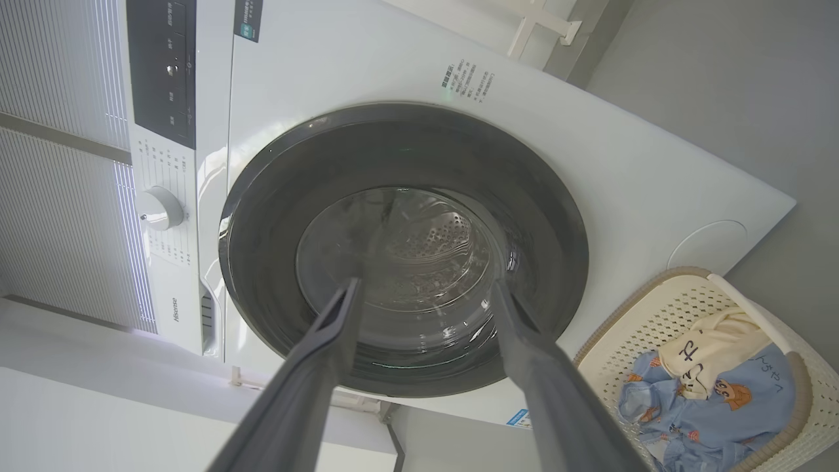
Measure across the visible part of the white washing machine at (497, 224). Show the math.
Actual span ≈ 78.3 cm
Edge pixels: (132, 147), (724, 272)
Apparent span = √((724 - 132)² + (272 - 147)²) = 605 px
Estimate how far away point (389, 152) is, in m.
0.330
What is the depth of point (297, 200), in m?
0.370
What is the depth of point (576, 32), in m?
0.981
